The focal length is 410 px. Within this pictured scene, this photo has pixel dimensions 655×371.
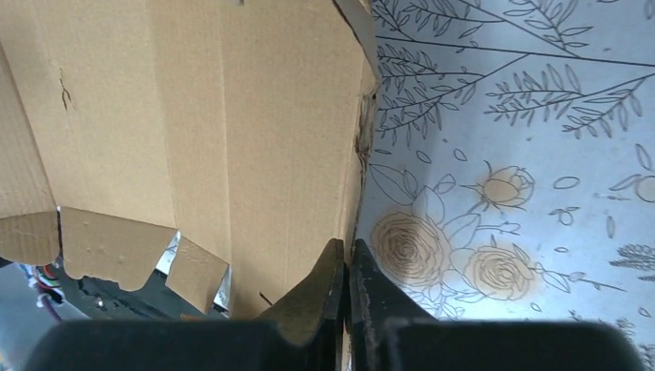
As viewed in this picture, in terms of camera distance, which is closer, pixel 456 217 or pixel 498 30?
pixel 498 30

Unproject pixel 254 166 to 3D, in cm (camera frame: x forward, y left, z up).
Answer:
(20.6, 3.6, 0.9)

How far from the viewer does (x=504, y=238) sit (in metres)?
0.164

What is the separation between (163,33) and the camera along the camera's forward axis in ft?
0.692

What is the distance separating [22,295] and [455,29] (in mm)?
638

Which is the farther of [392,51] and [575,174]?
[392,51]

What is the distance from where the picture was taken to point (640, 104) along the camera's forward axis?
12.4cm

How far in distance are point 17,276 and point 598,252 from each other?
634 mm

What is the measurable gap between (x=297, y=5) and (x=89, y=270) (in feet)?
0.817

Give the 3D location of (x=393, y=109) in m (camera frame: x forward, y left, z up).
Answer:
(0.172, -0.028, 0.032)

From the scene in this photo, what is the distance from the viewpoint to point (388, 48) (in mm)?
164

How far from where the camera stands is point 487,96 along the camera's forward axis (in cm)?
14.9

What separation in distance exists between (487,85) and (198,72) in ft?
0.449

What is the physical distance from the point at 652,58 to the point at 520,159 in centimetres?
5.0

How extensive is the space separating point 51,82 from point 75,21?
0.149 ft

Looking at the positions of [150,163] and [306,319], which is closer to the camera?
[306,319]

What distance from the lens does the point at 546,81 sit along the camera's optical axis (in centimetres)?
13.7

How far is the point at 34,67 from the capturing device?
246 millimetres

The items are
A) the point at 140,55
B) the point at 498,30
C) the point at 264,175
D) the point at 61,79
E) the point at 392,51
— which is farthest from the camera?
the point at 61,79

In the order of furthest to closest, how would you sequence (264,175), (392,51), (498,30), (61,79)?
(61,79), (264,175), (392,51), (498,30)

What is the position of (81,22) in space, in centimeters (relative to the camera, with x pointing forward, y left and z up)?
(22.4, 12.9, 8.5)

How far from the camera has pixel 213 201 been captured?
0.249 m

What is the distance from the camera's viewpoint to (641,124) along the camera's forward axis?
12.6 cm
